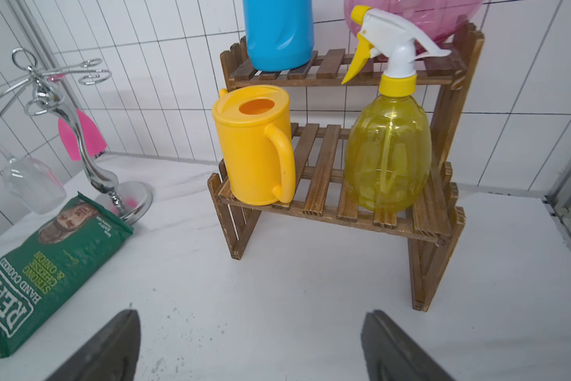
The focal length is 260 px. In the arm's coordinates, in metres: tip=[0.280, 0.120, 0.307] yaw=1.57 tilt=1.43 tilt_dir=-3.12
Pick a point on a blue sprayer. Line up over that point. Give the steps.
Blue sprayer: pixel (276, 12)
Going straight down, the gripper lands: below the picture
Offset right in the picture ≈ 0.037 m
Offset up in the picture ≈ 0.323 m
Picture right, in the arm's axes = (cos(yaw), sin(yaw)) = (cos(1.57), sin(1.57)) = (0.001, 1.000)
Picture up, in the arm's axes = (-sin(yaw), cos(yaw)) = (-1.000, 0.001)
Move = offset right × picture right + offset up × picture up = 0.037 × (0.001, 1.000) + 0.323 × (-1.000, 0.001) = (-0.323, 0.037) m
Target = tip + move = (0.280, 0.120) + (-0.323, 0.037) = (-0.043, 0.157) m
Length of the move = √((-0.323)² + 0.037²) = 0.325 m
Already lined up (within 0.02 m)? 0.325 ≥ 0.02, so no
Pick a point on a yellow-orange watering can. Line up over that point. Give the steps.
Yellow-orange watering can: pixel (252, 144)
Going straight down, the gripper lands: below the picture
Offset right in the picture ≈ -0.009 m
Offset up in the picture ≈ 0.214 m
Picture right, in the arm's axes = (cos(yaw), sin(yaw)) = (cos(1.57), sin(1.57)) = (0.001, 1.000)
Picture up, in the arm's axes = (-sin(yaw), cos(yaw)) = (-1.000, 0.001)
Move = offset right × picture right + offset up × picture up = -0.009 × (0.001, 1.000) + 0.214 × (-1.000, 0.001) = (-0.214, -0.009) m
Target = tip + move = (0.280, 0.120) + (-0.214, -0.009) = (0.066, 0.111) m
Length of the move = √((-0.214)² + (-0.009)²) = 0.214 m
Already lined up (within 0.02 m)? 0.214 ≥ 0.02, so no
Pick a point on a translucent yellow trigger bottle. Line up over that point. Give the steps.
Translucent yellow trigger bottle: pixel (389, 153)
Going straight down, the gripper lands: below the picture
Offset right in the picture ≈ 0.133 m
Offset up in the picture ≈ 0.185 m
Picture right, in the arm's axes = (cos(yaw), sin(yaw)) = (cos(1.57), sin(1.57)) = (0.001, 1.000)
Picture up, in the arm's axes = (-sin(yaw), cos(yaw)) = (-1.000, 0.001)
Move = offset right × picture right + offset up × picture up = 0.133 × (0.001, 1.000) + 0.185 × (-1.000, 0.001) = (-0.185, 0.133) m
Target = tip + move = (0.280, 0.120) + (-0.185, 0.133) = (0.095, 0.253) m
Length of the move = √((-0.185)² + 0.133²) = 0.228 m
Already lined up (within 0.02 m)? 0.228 ≥ 0.02, so no
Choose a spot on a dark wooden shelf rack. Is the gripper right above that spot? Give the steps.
Dark wooden shelf rack: pixel (324, 168)
Going straight down, the gripper lands: below the picture
Offset right in the picture ≈ 0.086 m
Offset up in the picture ≈ 0.277 m
Picture right, in the arm's axes = (cos(yaw), sin(yaw)) = (cos(1.57), sin(1.57)) = (0.001, 1.000)
Picture up, in the arm's axes = (-sin(yaw), cos(yaw)) = (-1.000, 0.001)
Move = offset right × picture right + offset up × picture up = 0.086 × (0.001, 1.000) + 0.277 × (-1.000, 0.001) = (-0.277, 0.086) m
Target = tip + move = (0.280, 0.120) + (-0.277, 0.086) = (0.003, 0.206) m
Length of the move = √((-0.277)² + 0.086²) = 0.290 m
Lined up (within 0.02 m)? 0.290 ≥ 0.02, so no
